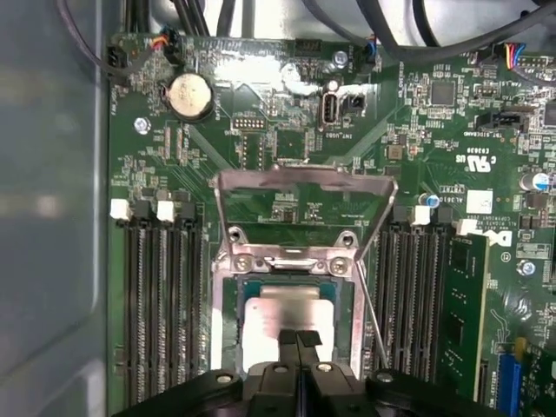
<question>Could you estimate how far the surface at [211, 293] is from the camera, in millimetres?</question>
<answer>172mm</answer>
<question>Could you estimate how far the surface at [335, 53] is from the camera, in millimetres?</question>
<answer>167mm</answer>
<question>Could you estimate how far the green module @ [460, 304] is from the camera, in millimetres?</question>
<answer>156mm</answer>
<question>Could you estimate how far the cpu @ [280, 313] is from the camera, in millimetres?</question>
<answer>167mm</answer>
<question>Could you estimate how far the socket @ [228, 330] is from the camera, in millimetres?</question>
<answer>172mm</answer>
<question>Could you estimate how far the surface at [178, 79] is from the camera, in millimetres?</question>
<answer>162mm</answer>
